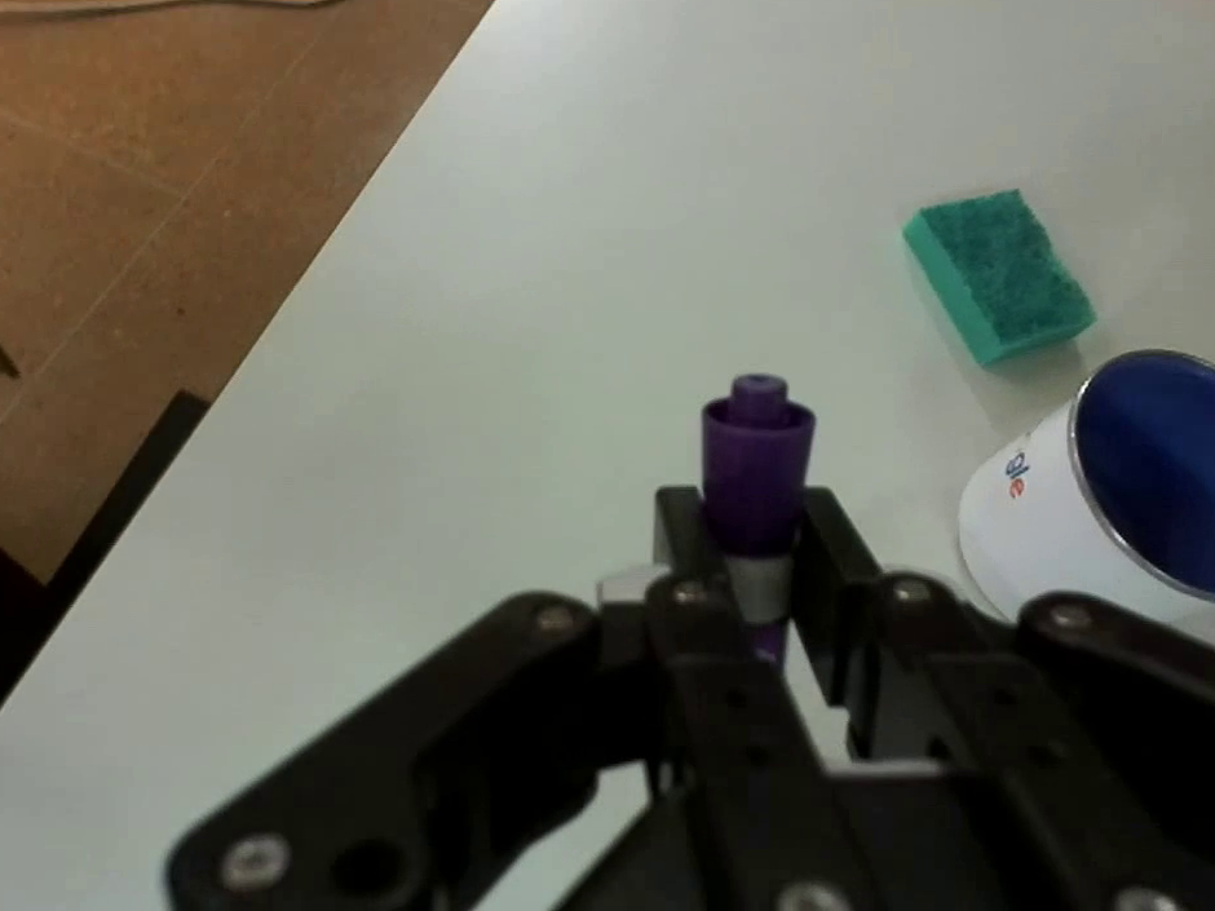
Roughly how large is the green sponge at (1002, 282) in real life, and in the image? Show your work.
Real span ≈ 8.8 cm
Edge pixels: (953, 201), (1043, 348)
Span in the image = √((1043 − 953)² + (348 − 201)²) = 172 px
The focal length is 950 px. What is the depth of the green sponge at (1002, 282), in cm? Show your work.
Depth = focal length × real span / span in the image = 950 × 8.8 / 172 = 48.6 cm
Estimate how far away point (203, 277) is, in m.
1.301
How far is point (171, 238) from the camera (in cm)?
131.7
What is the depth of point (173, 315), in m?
1.269
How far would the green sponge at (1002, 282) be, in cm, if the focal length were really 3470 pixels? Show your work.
Depth = focal length × real span / span in the image = 3470 × 8.8 / 172 = 177.5 cm
